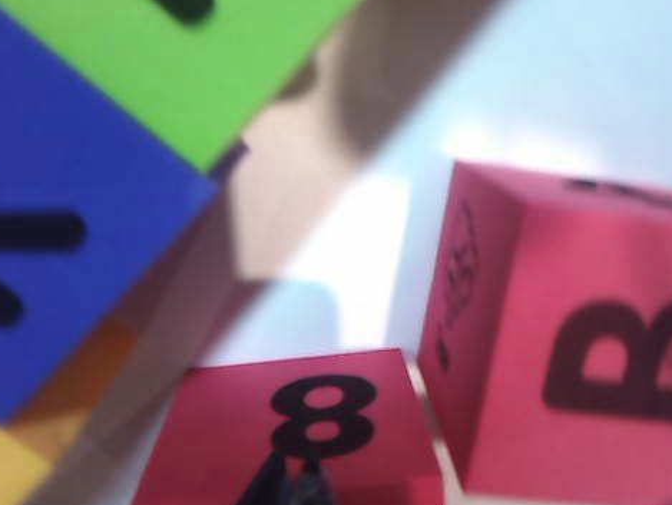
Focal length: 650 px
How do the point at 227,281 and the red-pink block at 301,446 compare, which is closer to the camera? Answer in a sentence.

Of the point at 227,281 and the red-pink block at 301,446, the camera is closer to the red-pink block at 301,446.

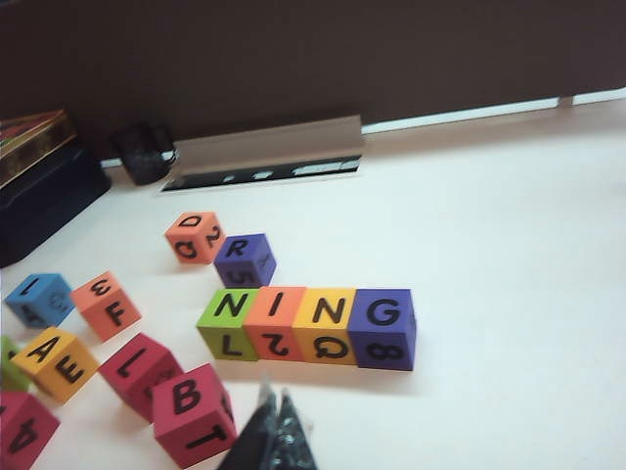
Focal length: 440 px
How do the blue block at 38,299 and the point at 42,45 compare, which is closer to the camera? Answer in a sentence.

Of the blue block at 38,299 and the point at 42,45, the camera is closer to the blue block at 38,299.

